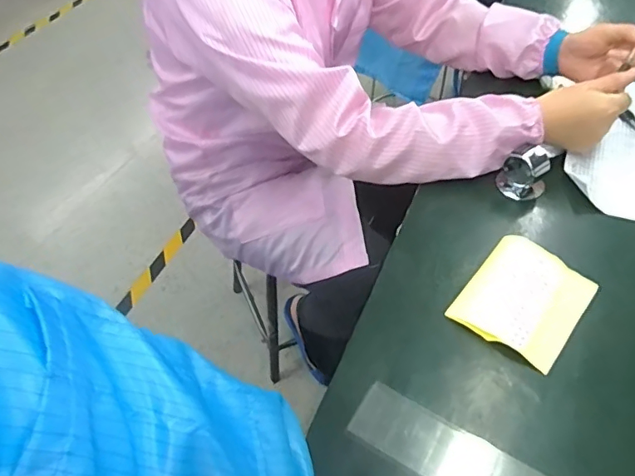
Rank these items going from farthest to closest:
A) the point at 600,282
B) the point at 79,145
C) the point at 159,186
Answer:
1. the point at 79,145
2. the point at 159,186
3. the point at 600,282

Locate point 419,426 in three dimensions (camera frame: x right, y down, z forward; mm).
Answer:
(84, 156, 409)

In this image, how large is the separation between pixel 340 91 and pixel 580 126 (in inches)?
11.02

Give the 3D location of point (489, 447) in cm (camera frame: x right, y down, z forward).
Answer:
(13.8, 16.7, 39.5)

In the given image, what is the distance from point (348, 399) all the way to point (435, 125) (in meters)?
0.329

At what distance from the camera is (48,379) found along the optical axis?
0.159 m

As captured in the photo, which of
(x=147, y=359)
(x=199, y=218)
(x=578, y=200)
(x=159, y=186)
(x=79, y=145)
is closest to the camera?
(x=147, y=359)

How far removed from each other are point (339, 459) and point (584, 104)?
1.531 ft

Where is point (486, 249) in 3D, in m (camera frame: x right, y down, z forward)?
(0.179, 0.012, 0.523)

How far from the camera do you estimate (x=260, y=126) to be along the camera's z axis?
28.77 inches

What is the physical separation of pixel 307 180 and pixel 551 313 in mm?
463

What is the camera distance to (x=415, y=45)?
0.787 m

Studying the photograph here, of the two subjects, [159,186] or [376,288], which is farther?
[159,186]

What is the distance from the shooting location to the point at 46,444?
0.508 ft

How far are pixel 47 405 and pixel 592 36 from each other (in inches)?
28.63

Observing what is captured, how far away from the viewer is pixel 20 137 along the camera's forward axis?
6.547 feet

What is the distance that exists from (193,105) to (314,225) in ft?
0.830

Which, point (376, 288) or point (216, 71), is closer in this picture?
point (376, 288)

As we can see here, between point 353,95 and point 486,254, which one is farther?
point 353,95

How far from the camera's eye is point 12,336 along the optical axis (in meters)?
0.156

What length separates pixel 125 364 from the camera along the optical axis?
0.207 meters

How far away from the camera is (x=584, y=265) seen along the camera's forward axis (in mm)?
504

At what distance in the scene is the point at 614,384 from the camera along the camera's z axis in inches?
16.44
